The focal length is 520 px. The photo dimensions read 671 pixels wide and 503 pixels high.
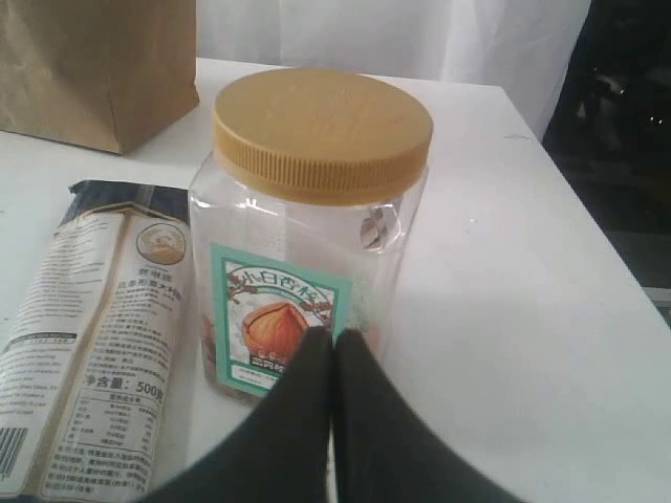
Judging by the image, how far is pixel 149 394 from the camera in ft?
0.833

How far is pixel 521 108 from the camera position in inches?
30.30

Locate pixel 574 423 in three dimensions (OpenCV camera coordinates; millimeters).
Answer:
(135, 109, 293)

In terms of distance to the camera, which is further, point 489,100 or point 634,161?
point 634,161

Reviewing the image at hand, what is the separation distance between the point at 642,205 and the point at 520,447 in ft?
6.712

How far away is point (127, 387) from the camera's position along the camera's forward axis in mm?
251

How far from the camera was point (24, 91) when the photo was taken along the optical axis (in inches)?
17.43

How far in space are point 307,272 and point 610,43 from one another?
80.15 inches

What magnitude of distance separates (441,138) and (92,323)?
414mm

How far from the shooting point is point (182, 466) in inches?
9.89

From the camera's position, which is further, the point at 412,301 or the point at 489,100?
the point at 489,100

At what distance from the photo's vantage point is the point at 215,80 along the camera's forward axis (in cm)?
65.6

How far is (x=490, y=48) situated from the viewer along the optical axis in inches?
28.06

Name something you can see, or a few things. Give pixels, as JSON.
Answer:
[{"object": "gold-lidded clear jar", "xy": [304, 220]}]

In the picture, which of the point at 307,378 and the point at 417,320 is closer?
the point at 307,378

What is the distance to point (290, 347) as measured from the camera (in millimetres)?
232

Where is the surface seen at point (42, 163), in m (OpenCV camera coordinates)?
(-0.254, -0.057, 0.454)

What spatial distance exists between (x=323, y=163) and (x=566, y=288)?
28.7 centimetres
